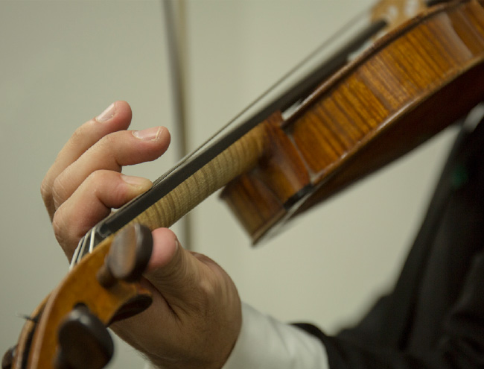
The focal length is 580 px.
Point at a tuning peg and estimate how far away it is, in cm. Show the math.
Pixel: (126, 256)
Edges: (104, 287), (147, 227)
Size in the image = sqrt((147 - 104)^2 + (287 - 227)^2) = 74 px
Physical size ≈ 3.2 cm
Distance from the camera = focal length * physical size / size in the image = 580 * 3.2 / 74 = 25.1 cm
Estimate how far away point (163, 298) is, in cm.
32.1
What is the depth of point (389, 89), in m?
0.38
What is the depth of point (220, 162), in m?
0.35
